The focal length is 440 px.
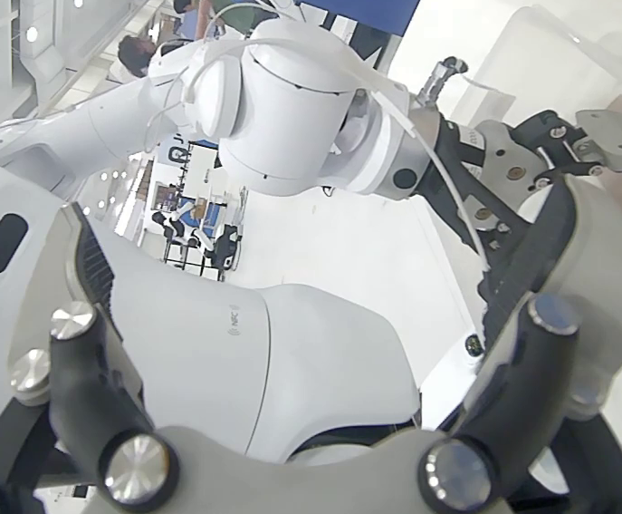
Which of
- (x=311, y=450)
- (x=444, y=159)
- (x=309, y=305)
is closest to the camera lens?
(x=444, y=159)

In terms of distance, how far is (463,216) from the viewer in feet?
0.87

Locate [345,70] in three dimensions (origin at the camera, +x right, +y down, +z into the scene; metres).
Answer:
(0.024, -0.108, 0.239)

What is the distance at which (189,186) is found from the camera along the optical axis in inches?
163.40

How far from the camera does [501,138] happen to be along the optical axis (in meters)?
0.28

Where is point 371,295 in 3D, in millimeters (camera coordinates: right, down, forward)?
(318, 171, 2124)

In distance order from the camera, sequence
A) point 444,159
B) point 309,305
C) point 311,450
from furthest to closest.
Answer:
point 309,305 → point 311,450 → point 444,159

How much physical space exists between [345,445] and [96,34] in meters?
6.63

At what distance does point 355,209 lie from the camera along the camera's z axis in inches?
96.20

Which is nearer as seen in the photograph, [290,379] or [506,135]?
[506,135]

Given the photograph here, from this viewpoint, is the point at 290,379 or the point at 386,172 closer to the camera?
the point at 386,172

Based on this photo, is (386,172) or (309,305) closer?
(386,172)

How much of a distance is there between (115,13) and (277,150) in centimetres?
678.2

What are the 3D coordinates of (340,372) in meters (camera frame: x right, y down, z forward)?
(0.038, 0.121, 0.493)

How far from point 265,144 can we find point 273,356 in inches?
10.69

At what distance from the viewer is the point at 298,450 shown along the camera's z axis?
1.543 ft

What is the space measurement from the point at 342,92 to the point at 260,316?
30.9cm

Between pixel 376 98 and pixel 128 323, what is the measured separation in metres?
0.31

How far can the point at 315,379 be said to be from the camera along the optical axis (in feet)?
1.57

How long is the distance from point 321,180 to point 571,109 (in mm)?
262

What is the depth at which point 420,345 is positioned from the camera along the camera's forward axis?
5.583ft

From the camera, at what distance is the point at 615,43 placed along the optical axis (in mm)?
354

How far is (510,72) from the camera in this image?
0.37m
